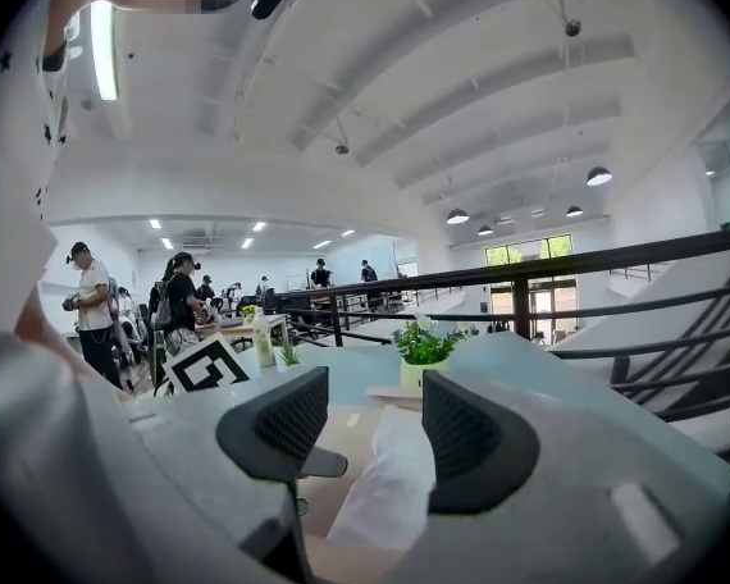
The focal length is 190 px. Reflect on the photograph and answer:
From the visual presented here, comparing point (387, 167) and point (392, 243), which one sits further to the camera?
point (392, 243)

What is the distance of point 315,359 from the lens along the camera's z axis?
0.711m

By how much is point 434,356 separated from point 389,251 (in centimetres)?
529.6

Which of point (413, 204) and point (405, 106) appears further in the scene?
point (413, 204)

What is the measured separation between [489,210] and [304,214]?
5831mm

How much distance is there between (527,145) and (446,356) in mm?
5533

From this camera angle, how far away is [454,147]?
3.568 metres

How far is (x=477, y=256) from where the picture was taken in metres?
5.692

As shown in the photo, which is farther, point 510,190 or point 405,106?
point 510,190

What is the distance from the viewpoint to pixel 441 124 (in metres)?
2.814

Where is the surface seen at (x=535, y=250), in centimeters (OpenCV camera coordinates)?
(555.6, -128.1, 490.1)

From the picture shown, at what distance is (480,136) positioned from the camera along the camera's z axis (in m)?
3.056

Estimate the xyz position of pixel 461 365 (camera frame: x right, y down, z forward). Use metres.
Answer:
(0.278, 0.218, 0.510)

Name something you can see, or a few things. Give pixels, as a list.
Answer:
- paper (389, 491)

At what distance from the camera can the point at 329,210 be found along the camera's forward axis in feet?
12.587

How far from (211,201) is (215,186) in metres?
0.275

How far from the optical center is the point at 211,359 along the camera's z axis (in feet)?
0.499

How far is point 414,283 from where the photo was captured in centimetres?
105.0
